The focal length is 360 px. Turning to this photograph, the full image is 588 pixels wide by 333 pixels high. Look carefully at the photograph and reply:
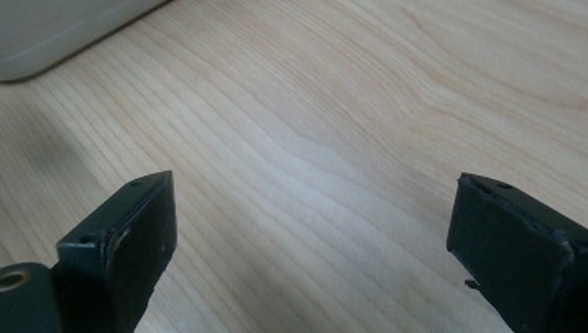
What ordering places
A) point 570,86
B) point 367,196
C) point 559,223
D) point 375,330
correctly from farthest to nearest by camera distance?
point 570,86 → point 367,196 → point 375,330 → point 559,223

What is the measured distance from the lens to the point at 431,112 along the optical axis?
160 millimetres

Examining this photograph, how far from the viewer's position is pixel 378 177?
0.143 m

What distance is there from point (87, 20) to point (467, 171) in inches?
7.72

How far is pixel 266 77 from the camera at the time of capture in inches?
6.92

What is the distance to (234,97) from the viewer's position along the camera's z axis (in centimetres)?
17.0

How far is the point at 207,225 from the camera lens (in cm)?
13.5

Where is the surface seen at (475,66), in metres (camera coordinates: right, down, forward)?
(0.086, -0.047, 0.174)

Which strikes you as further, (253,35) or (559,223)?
(253,35)

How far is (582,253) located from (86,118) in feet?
0.608

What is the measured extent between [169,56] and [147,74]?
1.6 cm

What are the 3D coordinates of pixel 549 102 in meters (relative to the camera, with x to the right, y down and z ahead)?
(0.111, -0.028, 0.161)

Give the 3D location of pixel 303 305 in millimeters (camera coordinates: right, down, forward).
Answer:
(3, 47, 119)

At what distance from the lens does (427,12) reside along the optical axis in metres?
0.197

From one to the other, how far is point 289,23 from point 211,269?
5.42 inches

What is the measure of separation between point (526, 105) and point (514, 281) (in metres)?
0.113

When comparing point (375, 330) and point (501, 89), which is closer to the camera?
point (375, 330)

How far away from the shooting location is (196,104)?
0.553 ft

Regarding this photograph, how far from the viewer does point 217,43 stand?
19.1 cm

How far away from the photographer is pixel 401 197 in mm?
139

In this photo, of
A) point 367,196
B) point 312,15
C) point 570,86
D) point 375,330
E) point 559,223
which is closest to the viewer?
point 559,223

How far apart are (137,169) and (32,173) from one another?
0.158ft

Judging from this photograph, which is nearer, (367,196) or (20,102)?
(367,196)
